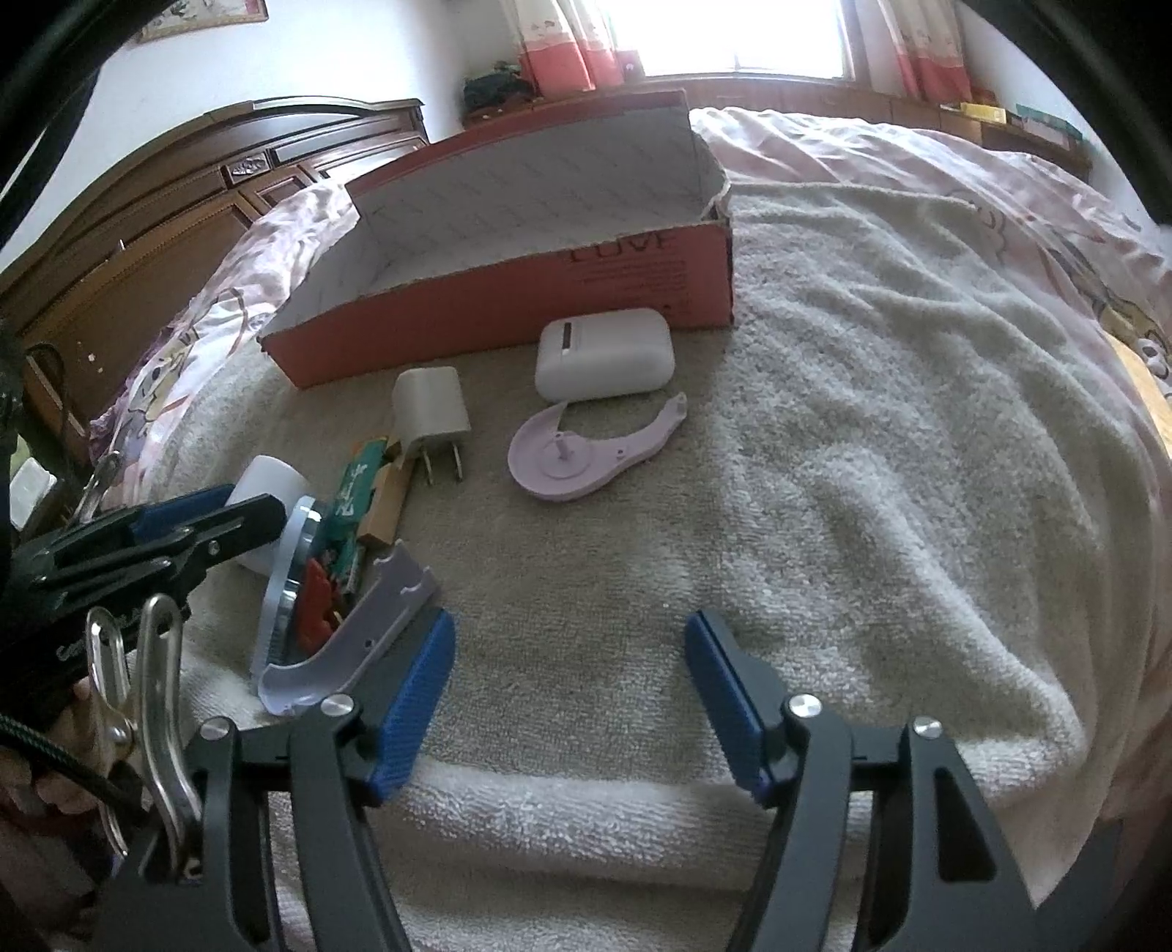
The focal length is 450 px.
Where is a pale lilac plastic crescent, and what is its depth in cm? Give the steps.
Location: (555, 464)
Edge pixels: (508, 456), (665, 443)
Size in pixels = sqrt((665 - 508)^2 + (456 - 443)^2) = 158 px
Physical size: about 5.7 cm
Distance = focal length * physical size / size in pixels = 450 * 5.7 / 158 = 16.2 cm
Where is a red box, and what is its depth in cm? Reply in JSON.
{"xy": [466, 253], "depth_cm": 29.6}
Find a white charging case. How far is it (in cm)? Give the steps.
Location: (612, 351)
Edge pixels: (536, 365), (672, 344)
Size in pixels = sqrt((672 - 536)^2 + (365 - 344)^2) = 138 px
Physical size: about 5.3 cm
Distance = focal length * physical size / size in pixels = 450 * 5.3 / 138 = 17.3 cm
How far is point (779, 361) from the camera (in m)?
0.16
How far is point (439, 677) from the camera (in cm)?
9.9
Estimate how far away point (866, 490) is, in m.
0.12
